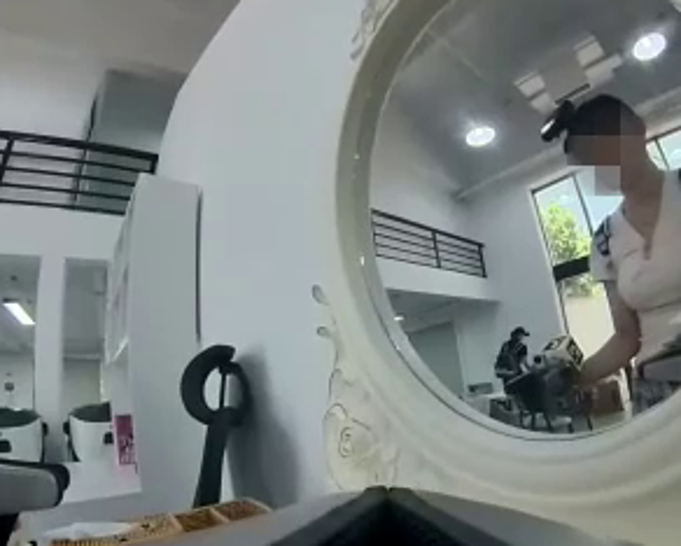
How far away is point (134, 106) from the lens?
167.85 inches

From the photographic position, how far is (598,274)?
0.242 meters

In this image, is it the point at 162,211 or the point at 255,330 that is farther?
the point at 162,211

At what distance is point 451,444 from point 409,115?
41.2 centimetres

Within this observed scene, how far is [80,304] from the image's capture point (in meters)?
3.587

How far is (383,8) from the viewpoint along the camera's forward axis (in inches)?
18.16

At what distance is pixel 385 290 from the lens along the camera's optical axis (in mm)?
448

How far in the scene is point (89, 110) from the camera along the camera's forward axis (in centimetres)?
386.4

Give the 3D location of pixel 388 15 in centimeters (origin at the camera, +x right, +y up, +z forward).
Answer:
(5.9, 37.6, 46.1)

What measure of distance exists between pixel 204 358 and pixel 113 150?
412.7 cm

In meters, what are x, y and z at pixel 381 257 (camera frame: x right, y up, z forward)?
(0.053, 0.021, 0.461)

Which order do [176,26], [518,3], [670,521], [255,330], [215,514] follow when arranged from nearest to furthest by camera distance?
[670,521] < [518,3] < [215,514] < [255,330] < [176,26]

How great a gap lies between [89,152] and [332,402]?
444.1cm

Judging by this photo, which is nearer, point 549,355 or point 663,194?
point 663,194

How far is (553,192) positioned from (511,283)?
9.3 centimetres

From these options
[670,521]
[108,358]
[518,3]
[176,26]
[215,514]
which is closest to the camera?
[670,521]

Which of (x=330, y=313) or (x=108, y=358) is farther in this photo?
(x=108, y=358)

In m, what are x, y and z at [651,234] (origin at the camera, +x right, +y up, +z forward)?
(0.234, 0.037, 0.210)

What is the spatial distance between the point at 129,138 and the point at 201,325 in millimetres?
4067

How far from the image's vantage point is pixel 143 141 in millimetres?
4254

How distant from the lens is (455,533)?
0.066m

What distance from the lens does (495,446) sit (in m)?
0.267

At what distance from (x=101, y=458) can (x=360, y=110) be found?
242.7cm
